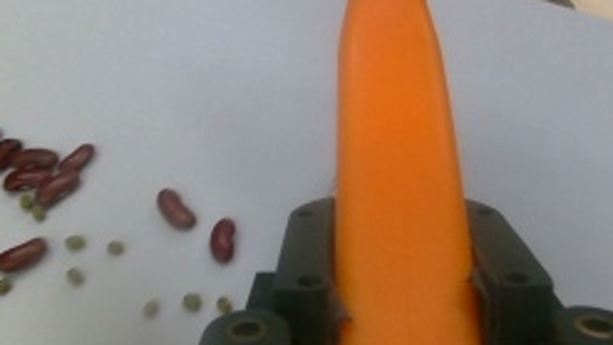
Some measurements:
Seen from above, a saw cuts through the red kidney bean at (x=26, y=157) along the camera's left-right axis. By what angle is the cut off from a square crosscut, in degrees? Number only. 85
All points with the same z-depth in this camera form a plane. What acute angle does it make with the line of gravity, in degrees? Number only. 54
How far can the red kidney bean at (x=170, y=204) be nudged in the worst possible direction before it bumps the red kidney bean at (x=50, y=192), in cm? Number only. 3.1
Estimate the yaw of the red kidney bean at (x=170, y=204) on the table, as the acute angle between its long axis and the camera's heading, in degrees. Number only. 41
